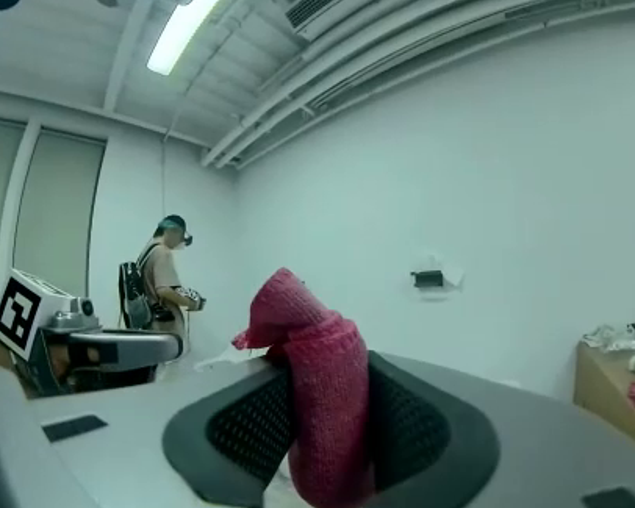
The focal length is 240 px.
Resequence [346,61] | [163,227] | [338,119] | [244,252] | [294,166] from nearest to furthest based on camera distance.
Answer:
[346,61] → [163,227] → [338,119] → [294,166] → [244,252]

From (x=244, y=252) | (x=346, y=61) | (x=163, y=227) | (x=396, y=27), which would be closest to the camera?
(x=396, y=27)

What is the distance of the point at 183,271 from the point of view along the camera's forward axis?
237.2 cm

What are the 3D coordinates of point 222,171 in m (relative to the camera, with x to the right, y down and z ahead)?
(-1.196, -1.024, 2.797)

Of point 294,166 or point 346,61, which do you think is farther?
point 294,166

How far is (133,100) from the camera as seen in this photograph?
1771mm

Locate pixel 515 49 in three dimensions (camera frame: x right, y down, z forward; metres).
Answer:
(1.203, -1.261, 0.876)

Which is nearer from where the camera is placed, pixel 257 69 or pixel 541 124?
pixel 541 124

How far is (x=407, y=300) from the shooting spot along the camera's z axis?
1.417m

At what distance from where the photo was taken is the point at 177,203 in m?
2.394

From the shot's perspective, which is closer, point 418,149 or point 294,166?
point 418,149

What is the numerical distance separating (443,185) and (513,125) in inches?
21.35

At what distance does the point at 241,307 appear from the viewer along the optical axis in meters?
2.766

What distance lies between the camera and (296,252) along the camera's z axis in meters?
2.118

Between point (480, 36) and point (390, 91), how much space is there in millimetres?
750

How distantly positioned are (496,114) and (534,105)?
22.9 centimetres

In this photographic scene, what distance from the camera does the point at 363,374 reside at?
91 mm

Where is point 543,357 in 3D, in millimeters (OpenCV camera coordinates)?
(1138, 551, 868)

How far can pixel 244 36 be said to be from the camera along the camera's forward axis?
1359 mm

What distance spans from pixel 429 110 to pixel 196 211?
2479mm

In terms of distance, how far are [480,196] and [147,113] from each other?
9.852ft

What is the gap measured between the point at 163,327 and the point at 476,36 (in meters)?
2.871

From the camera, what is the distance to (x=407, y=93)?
1.409m
